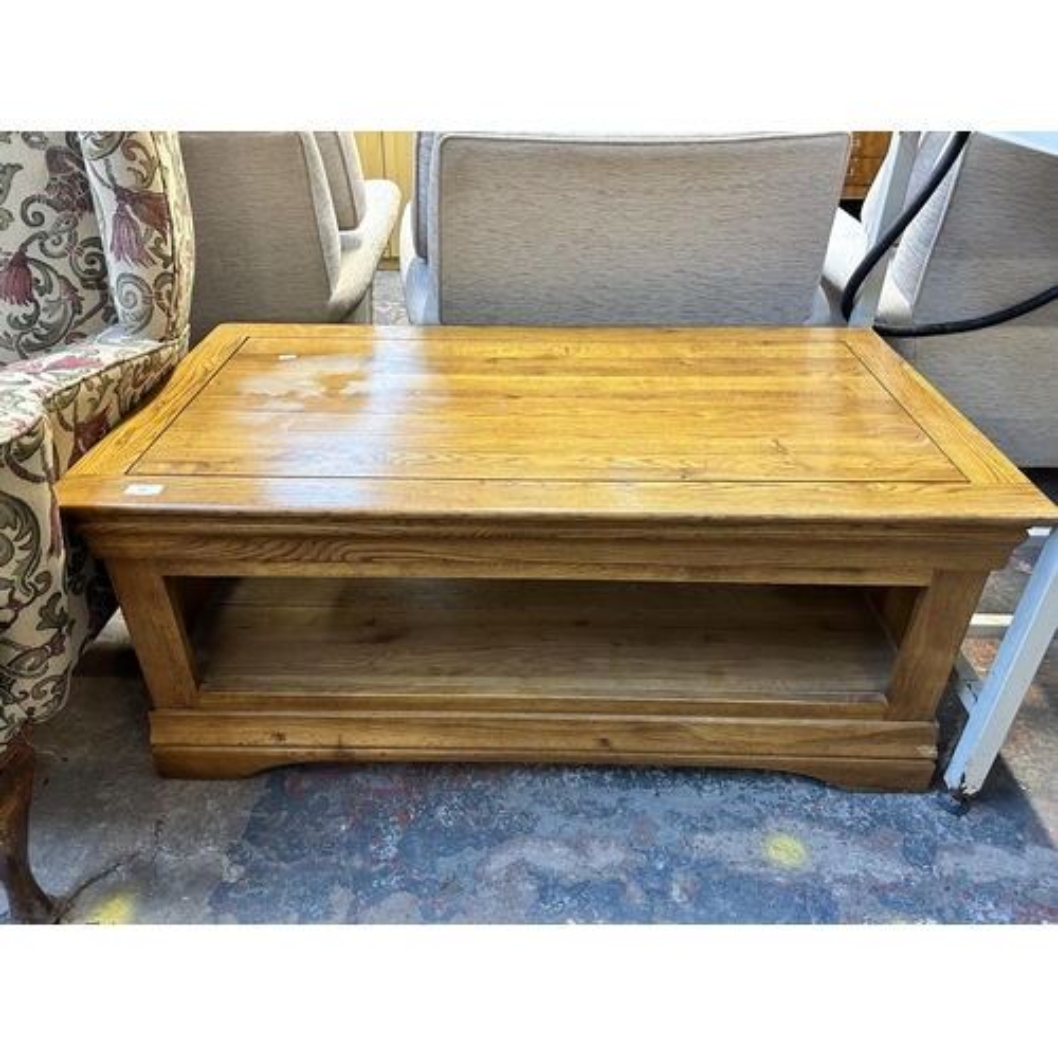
**Before I pick it up, is the table leg @ <932, 642> wider than 0.2 m?**
No.

**The grey upholstered chair @ <621, 229> — depth (meters)? Number only.**
1.82

